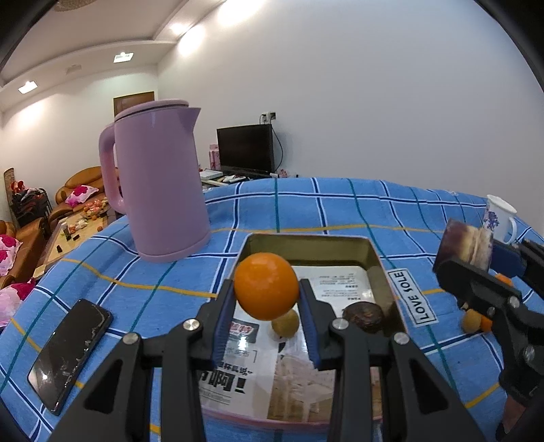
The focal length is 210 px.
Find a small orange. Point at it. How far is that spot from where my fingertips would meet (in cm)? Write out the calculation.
Where the fingertips would meet: pixel (265, 286), depth ≈ 13.1 cm
Small orange: pixel (265, 279), depth ≈ 10.3 cm
Forward = object depth - fingertip depth = 10.3 - 13.1 = -2.8 cm
Right of the fingertips ≈ 0.0 cm
Down from the fingertips ≈ -1.1 cm
Distance = sqrt(forward^2 + right^2 + down^2) = sqrt((-2.8)^2 + 0.0^2 + (-1.1)^2) = 3.0 cm
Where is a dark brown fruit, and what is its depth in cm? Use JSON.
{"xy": [367, 315], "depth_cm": 15.4}
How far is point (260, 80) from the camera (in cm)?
158.0
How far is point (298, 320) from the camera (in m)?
0.169
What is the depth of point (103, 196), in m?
2.379
